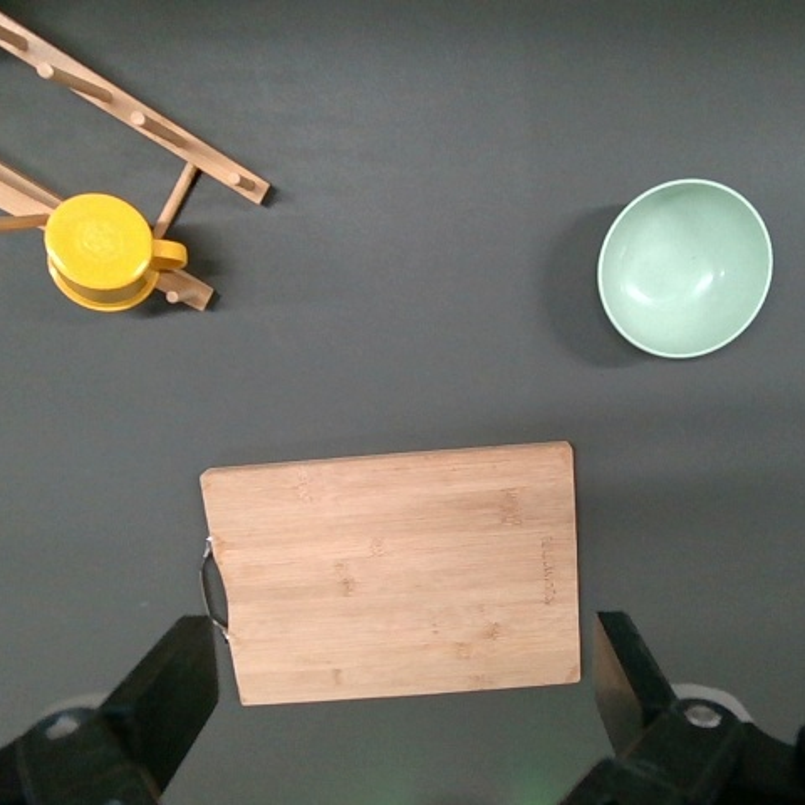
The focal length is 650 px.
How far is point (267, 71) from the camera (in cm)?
51.4
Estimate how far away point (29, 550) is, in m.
0.604
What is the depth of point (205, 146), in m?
0.498
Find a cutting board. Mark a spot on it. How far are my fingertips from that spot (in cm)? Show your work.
Where the fingertips would meet: pixel (407, 655), depth ~ 16.4 cm
Cutting board: pixel (406, 574), depth ~ 59.4 cm
Forward = object depth - fingertip depth = 59.4 - 16.4 = 43.0 cm
Right of the fingertips ~ -2.7 cm
Down from the fingertips ~ 8.8 cm
Straight-line distance = sqrt(forward**2 + right**2 + down**2) = sqrt(43.0**2 + (-2.7)**2 + 8.8**2) = 44.0 cm
